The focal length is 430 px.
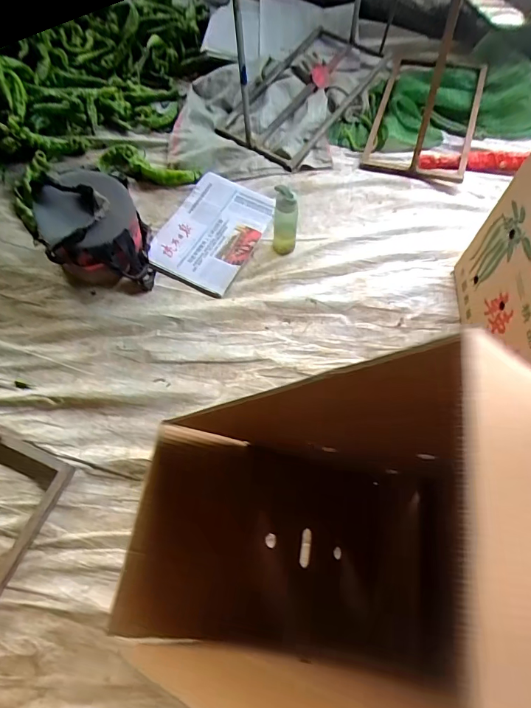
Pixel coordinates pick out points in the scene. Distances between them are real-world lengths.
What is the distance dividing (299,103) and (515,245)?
100.7cm

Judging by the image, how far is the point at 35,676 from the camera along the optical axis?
871mm

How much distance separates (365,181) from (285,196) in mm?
437

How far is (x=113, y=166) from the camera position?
1.446 metres

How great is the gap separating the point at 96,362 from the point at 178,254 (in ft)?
1.352

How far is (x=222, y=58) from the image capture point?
1.627 meters

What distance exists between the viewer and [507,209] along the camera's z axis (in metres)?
1.010

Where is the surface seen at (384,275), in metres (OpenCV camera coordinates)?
(0.357, -0.235, 1.293)

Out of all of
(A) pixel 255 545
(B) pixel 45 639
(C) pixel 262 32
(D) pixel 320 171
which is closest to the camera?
(A) pixel 255 545

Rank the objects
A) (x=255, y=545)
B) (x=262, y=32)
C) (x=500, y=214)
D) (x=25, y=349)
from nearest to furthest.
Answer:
(x=255, y=545) → (x=500, y=214) → (x=25, y=349) → (x=262, y=32)

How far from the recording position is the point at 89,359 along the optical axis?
3.794 ft

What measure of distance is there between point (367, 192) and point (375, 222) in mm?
114

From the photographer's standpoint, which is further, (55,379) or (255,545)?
(55,379)

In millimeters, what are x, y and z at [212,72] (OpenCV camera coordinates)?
(-203, -1066, 1635)

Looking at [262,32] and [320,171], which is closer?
[320,171]

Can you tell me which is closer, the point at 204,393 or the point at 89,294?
the point at 204,393

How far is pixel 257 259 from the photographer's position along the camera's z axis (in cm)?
132.3

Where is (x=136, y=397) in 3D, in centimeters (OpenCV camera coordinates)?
(-32.9, 11.0, 109.8)

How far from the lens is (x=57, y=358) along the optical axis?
3.781 ft

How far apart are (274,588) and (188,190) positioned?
1180 millimetres

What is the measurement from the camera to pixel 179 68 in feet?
5.708

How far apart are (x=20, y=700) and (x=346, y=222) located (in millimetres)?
1438

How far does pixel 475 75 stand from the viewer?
65.61 inches
